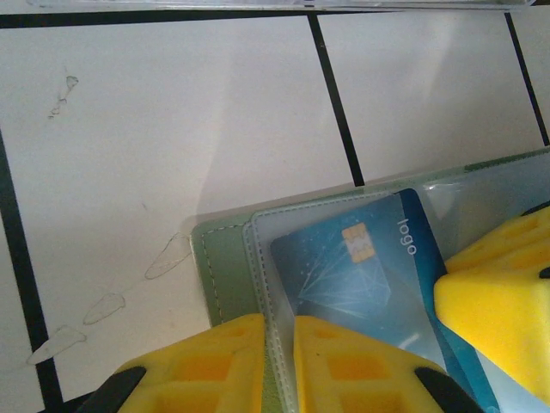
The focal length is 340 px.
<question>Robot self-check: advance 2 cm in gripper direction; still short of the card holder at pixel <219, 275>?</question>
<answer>No</answer>
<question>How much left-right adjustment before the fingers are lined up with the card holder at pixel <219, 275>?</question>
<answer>Left by 1.7 cm</answer>
